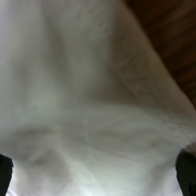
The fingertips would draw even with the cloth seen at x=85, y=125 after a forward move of 0.007 metres.
